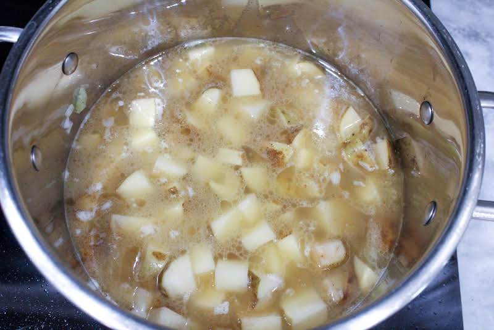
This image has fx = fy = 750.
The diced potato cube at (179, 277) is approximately 2 centimetres in width.
